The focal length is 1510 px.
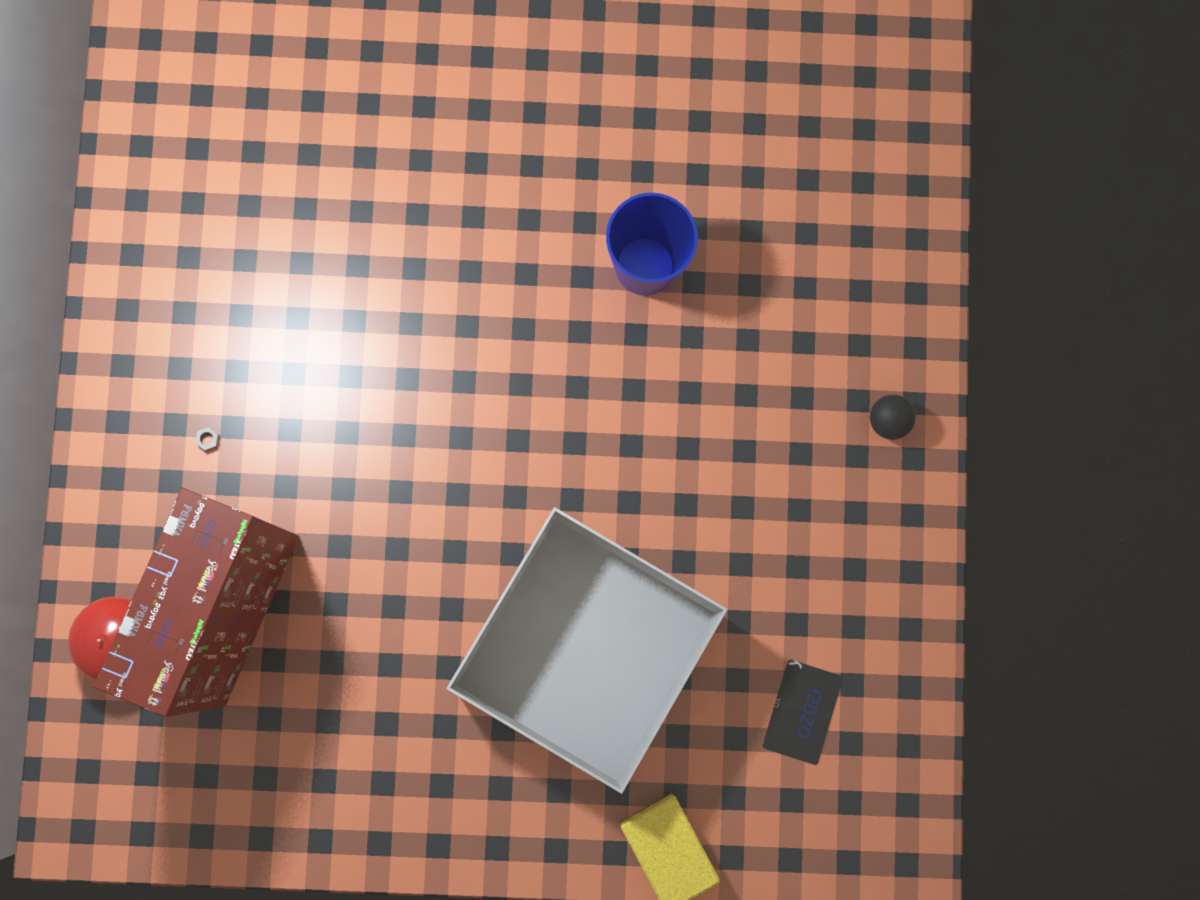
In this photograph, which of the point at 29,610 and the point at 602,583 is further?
the point at 29,610

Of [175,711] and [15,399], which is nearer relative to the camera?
[175,711]

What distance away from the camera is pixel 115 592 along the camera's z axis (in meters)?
1.398

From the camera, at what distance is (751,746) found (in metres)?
1.397

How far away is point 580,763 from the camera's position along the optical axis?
1.331 metres

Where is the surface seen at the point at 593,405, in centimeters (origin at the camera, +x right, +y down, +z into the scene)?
(-0.6, -4.2, 143.3)

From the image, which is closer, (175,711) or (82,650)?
(175,711)

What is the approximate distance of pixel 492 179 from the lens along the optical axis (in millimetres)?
1459

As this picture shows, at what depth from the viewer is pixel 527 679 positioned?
1.396 meters

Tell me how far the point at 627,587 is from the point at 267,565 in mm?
330

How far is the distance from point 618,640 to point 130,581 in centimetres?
45.6

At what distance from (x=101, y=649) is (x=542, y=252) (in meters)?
0.543

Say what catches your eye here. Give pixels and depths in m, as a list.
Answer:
- box [196,608]: 1.184 m
- nut [202,434]: 1.412 m

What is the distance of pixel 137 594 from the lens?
3.886 ft

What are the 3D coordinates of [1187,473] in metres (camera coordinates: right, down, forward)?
(0.918, 0.037, 2.359)

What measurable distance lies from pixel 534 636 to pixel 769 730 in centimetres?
23.4

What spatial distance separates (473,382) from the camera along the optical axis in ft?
4.701

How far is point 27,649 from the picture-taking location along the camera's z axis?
1.593 metres
